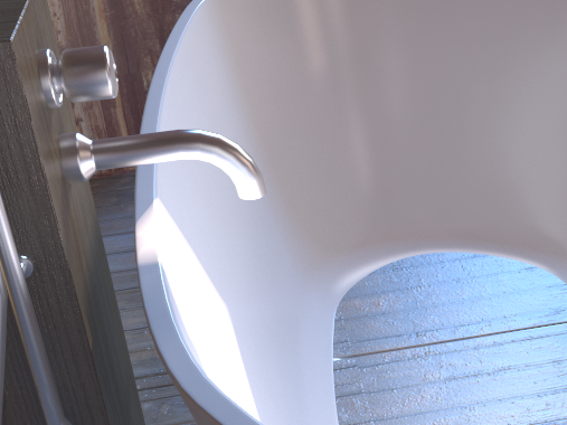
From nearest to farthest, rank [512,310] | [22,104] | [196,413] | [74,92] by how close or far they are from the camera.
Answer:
[196,413] → [22,104] → [74,92] → [512,310]

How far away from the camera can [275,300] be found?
80.7 inches

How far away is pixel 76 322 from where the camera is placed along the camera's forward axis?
1.16 meters

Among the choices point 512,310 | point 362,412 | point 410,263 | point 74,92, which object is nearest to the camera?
point 74,92

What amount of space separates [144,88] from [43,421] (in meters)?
1.80

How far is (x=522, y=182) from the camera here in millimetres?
2404

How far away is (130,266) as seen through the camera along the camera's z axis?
8.22 feet

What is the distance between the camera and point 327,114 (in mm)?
2431

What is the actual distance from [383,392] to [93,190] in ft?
4.19

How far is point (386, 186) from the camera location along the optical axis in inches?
97.5

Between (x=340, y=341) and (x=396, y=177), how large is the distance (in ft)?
1.76

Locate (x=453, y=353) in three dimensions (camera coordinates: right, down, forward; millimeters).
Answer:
(356, 296, 2046)

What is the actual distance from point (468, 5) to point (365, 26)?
0.26 m

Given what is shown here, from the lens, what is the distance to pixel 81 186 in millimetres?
1296

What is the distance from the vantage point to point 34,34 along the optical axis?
3.72 feet

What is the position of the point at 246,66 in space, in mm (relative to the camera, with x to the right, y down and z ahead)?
(-81, -326, 2266)

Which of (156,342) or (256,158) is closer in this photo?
(156,342)

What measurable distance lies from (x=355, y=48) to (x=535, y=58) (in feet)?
1.44

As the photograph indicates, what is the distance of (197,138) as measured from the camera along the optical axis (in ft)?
3.95

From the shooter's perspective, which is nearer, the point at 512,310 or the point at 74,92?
the point at 74,92

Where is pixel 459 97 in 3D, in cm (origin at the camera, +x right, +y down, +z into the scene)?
(44, -28, 247)

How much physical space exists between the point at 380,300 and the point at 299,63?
1.97ft

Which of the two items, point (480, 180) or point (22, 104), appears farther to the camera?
point (480, 180)
